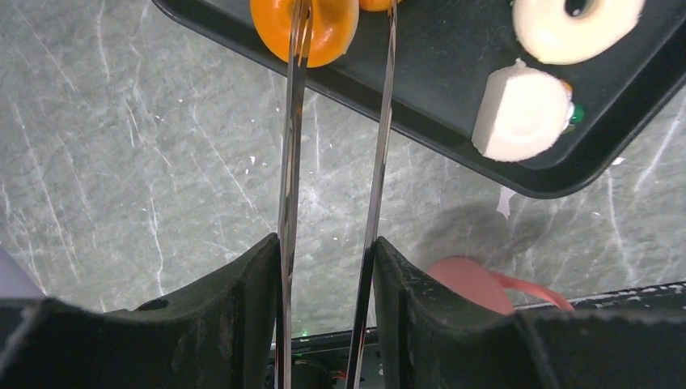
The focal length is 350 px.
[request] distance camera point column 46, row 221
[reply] 34.9 cm, roughly.
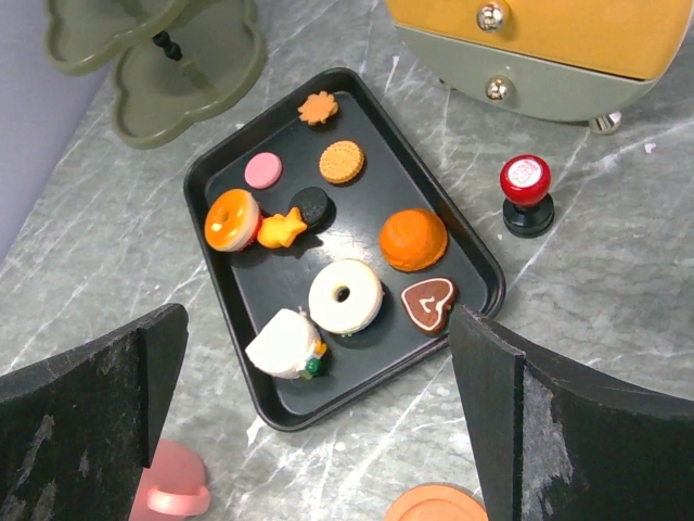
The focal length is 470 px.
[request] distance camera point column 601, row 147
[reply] 41.1 cm, roughly.
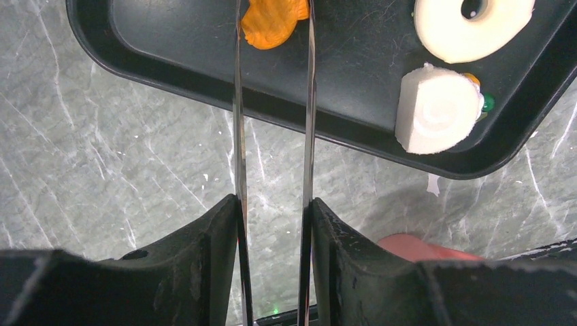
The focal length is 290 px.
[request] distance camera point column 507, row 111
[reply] 23.0 cm, roughly.
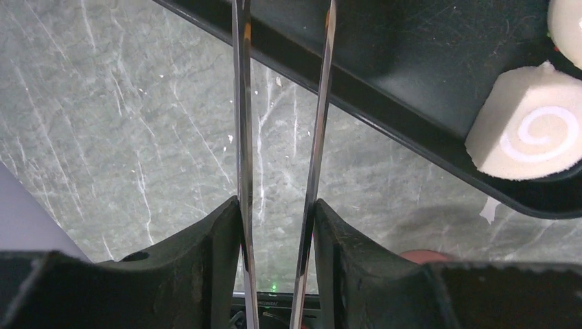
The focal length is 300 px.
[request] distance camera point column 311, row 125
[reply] 22.4 cm, roughly.
